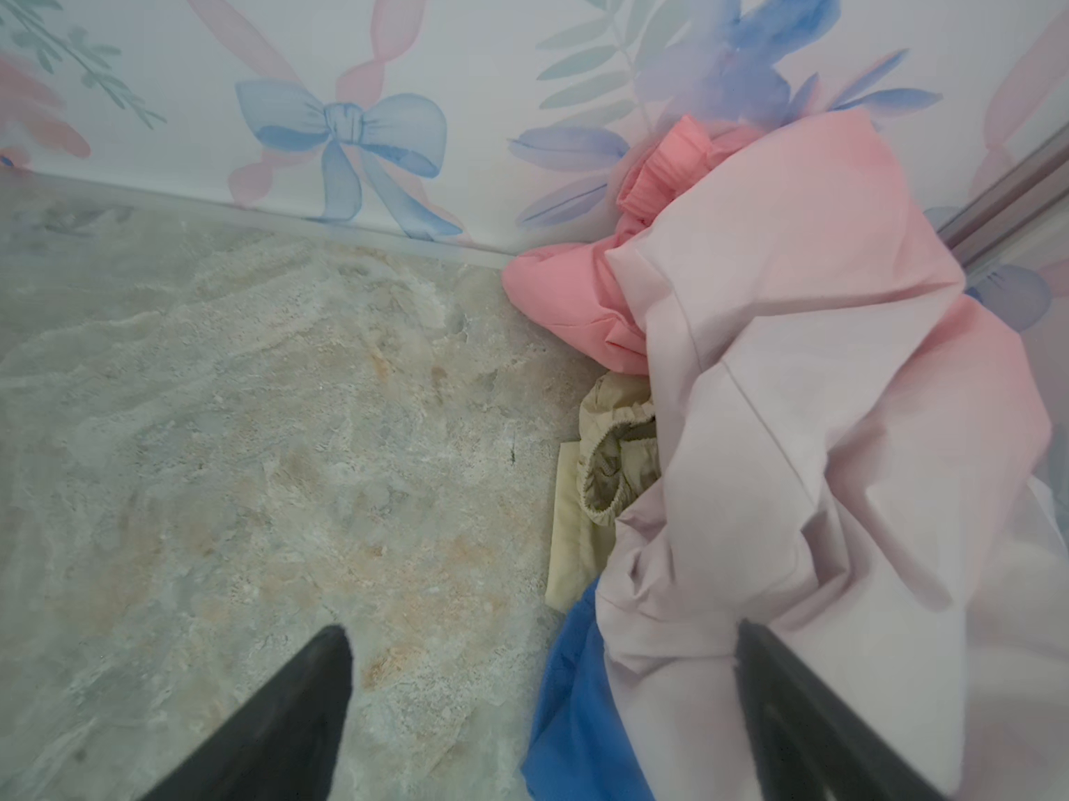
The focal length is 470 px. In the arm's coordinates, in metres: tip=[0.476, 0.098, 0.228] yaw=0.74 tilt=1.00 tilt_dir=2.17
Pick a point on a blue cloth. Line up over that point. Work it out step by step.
Blue cloth: pixel (582, 764)
Where the gripper would land: (470, 661)
Gap right in the image ~ 0.059 m
Gap up in the image ~ -0.044 m
Image right, in the arm's axes = (cos(yaw), sin(yaw)) = (cos(0.74), sin(0.74)) = (0.738, 0.674)
Image up, in the arm's axes = (-sin(yaw), cos(yaw)) = (-0.674, 0.738)
Move = gap right * image right + gap up * image up = 0.059 * (0.738, 0.674) + (-0.044) * (-0.674, 0.738) = (0.073, 0.007) m
Target = tip + move = (0.476, 0.098) + (0.073, 0.007) = (0.549, 0.105) m
Distance to move = sqrt(0.073**2 + 0.007**2) = 0.073 m
Already lined up (within 0.02 m)? 0.073 >= 0.02, so no
